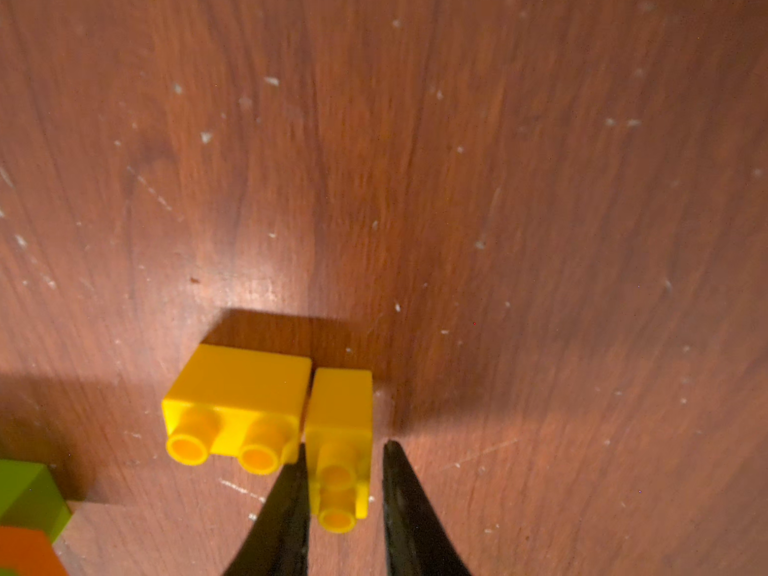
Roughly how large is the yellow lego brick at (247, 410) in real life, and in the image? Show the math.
Actual span ≈ 3.1 cm
Edges: (163, 399), (300, 418)
Apparent span = √((300 - 163)² + (418 - 399)²) = 138 px
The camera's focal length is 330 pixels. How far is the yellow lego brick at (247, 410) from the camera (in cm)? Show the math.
Distance = focal length × actual span / apparent span = 330 × 3.1 / 138 = 7.4 cm
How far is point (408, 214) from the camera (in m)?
0.071
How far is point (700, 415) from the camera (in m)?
0.092
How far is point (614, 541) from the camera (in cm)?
11.8
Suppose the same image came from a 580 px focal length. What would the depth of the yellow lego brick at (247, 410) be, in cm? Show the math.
Distance = focal length × actual span / apparent span = 580 × 3.1 / 138 = 13.0 cm
